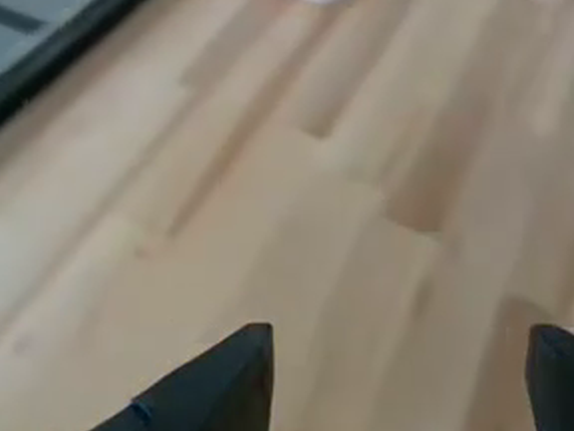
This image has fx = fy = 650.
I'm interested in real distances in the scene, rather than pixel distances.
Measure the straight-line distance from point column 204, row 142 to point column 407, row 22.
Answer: Roughly 20.0 cm.
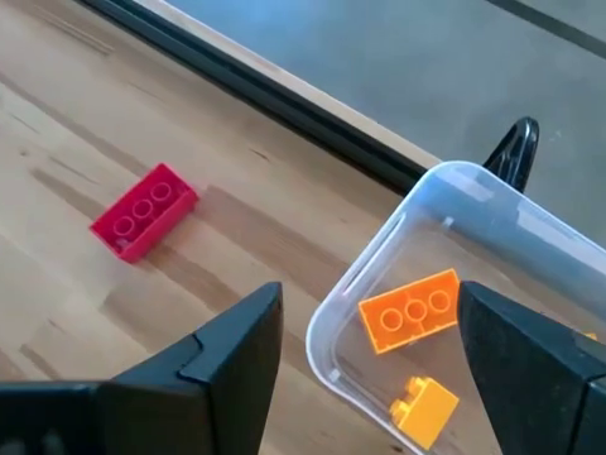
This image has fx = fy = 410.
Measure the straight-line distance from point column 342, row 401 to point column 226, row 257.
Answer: Roughly 12.4 cm.
